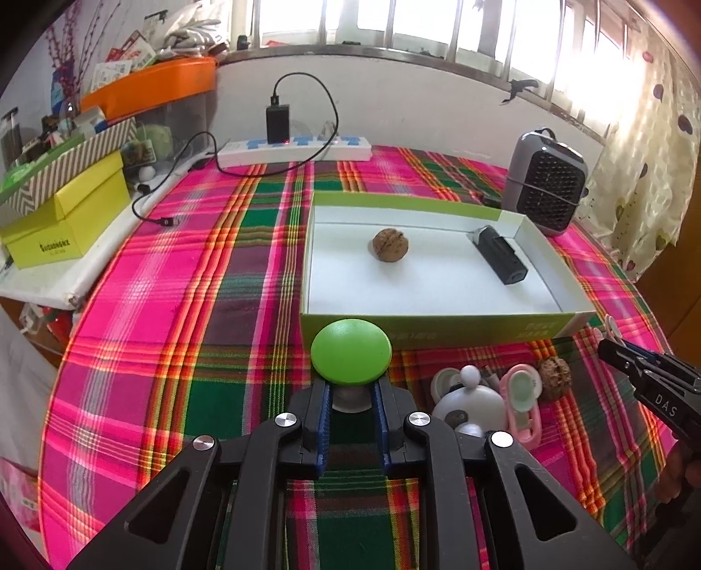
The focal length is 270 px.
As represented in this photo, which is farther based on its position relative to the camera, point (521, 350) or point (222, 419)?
point (521, 350)

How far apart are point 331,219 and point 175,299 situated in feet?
0.523

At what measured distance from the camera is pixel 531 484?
0.045 meters

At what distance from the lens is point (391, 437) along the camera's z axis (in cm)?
7.1

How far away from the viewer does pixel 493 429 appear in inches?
4.53

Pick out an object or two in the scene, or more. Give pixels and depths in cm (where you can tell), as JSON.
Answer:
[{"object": "white power strip", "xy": [294, 149], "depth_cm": 37.1}, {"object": "green-capped mushroom toy", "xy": [351, 351], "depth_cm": 10.7}, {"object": "white round toy", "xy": [471, 404], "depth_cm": 11.9}, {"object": "walnut", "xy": [390, 244], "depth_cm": 20.9}, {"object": "orange bin", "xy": [149, 88]}]

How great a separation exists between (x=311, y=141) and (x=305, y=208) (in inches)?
8.01

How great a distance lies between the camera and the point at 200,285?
0.637 feet

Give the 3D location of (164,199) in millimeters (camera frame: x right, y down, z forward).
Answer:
(-262, -140, 297)

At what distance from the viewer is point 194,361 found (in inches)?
5.91

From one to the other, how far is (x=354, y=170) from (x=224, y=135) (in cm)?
36.8

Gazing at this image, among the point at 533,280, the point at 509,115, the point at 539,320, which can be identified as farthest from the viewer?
the point at 509,115

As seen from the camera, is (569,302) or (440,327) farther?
(569,302)

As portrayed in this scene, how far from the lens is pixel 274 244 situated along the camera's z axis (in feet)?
0.765

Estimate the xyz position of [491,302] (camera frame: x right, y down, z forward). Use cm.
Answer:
(11.8, 0.3, 20.4)

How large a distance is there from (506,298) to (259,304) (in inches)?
7.98

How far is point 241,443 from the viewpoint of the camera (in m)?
0.069

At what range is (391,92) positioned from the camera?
43.9cm
